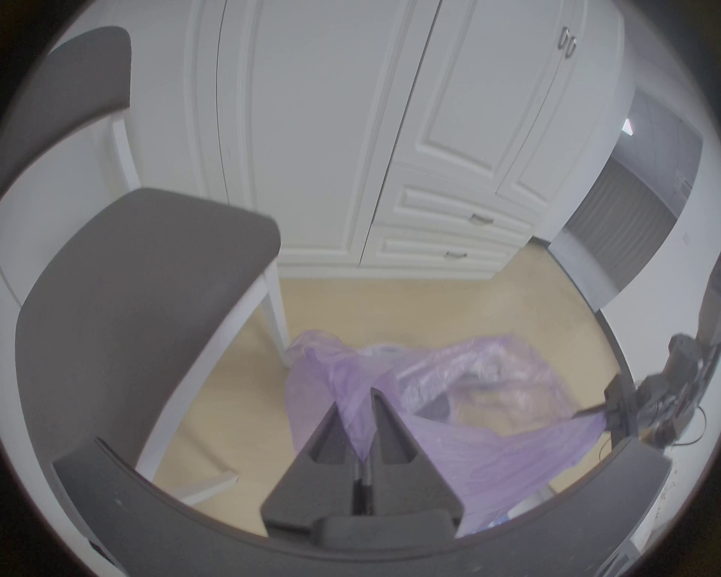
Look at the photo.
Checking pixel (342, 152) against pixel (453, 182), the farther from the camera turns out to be pixel (453, 182).
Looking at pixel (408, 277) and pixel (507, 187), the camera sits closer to pixel (507, 187).
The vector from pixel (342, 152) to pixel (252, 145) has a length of 8.0 inches.
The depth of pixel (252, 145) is 13.0 inches.
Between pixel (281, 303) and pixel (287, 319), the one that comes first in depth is pixel (281, 303).
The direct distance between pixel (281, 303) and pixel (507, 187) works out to 29.8 inches.
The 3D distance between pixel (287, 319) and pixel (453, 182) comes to 25.8 inches.
